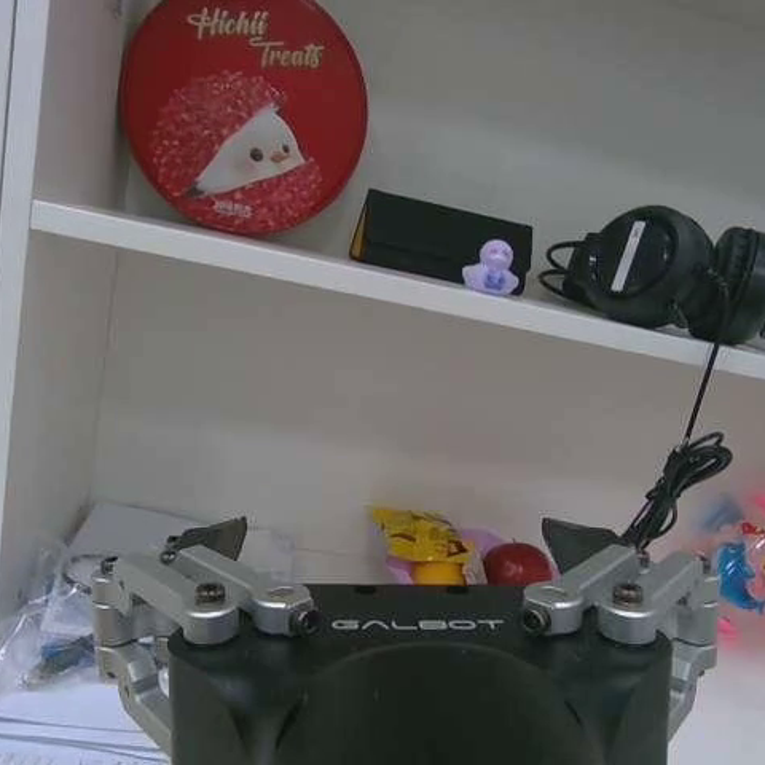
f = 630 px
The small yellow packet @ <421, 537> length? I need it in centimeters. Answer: 9.4cm.
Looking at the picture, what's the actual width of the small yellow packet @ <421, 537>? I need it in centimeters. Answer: 5.4cm.
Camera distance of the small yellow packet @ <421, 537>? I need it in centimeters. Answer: 65.9cm.
